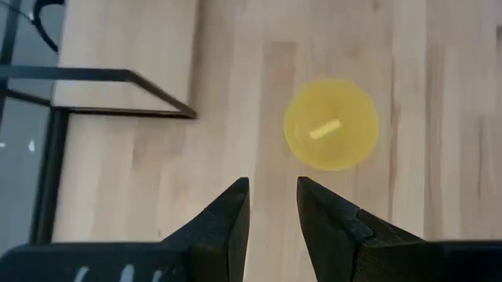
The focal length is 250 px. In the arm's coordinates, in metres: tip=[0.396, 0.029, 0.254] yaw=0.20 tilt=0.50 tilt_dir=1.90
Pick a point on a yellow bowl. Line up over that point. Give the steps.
Yellow bowl: pixel (331, 124)
Going straight down, the gripper lands at: (273, 183)
Gap right in the picture ≈ 0.083 m
Gap up in the picture ≈ 0.083 m
Picture right, in the arm's axes = (cos(yaw), sin(yaw)) = (cos(0.20), sin(0.20)) = (0.980, 0.199)
Picture up, in the arm's axes = (-sin(yaw), cos(yaw)) = (-0.199, 0.980)
Move = gap right × picture right + gap up × picture up = 0.083 × (0.980, 0.199) + 0.083 × (-0.199, 0.980) = (0.065, 0.098) m
Goal = tip + move = (0.396, 0.029) + (0.065, 0.098) = (0.461, 0.127) m
Length of the move = √(0.065² + 0.098²) = 0.118 m
Lined up before moving (within 0.02 m)? 0.118 ≥ 0.02, so no
